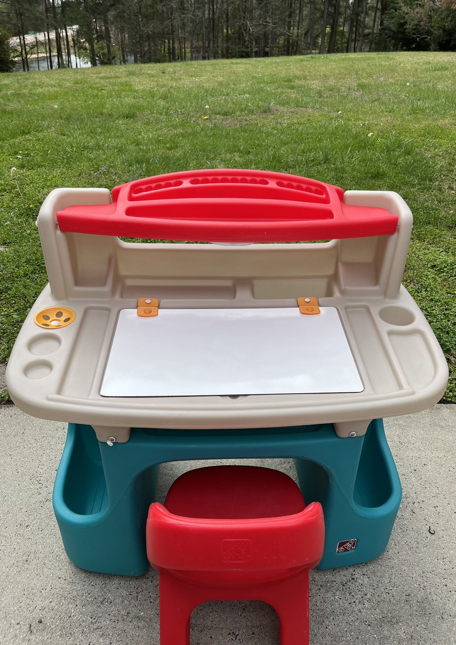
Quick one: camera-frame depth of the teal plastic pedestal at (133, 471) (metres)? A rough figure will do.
1.4
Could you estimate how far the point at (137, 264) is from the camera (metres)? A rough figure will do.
1.6
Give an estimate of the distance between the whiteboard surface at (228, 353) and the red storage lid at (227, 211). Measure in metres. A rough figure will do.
0.3
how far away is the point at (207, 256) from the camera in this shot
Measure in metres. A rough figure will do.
1.6
